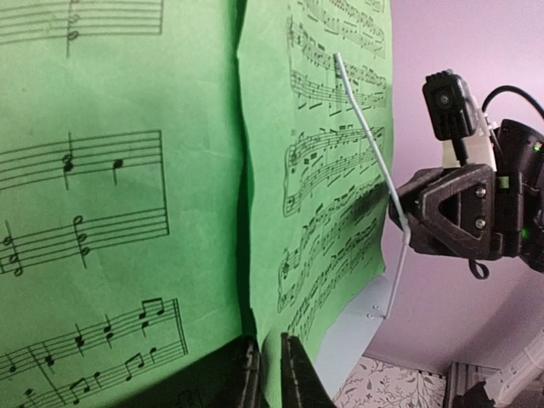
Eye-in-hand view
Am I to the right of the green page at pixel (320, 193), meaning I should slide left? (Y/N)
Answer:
N
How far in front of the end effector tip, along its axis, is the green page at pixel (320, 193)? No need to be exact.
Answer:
Looks like 6 centimeters.
